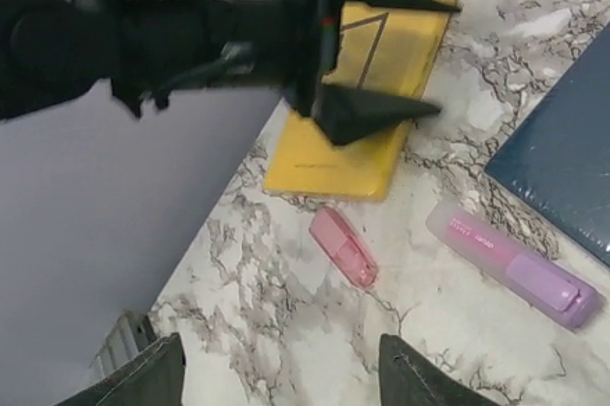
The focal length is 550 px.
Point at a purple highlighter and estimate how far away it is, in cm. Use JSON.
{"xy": [553, 291], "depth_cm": 27.1}
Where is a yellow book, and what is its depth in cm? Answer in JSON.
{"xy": [389, 45], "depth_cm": 43.4}
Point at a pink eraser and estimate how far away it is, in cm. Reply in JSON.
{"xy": [331, 231], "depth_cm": 41.6}
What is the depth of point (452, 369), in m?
0.318
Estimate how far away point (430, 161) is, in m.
0.384
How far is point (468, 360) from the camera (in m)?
0.312
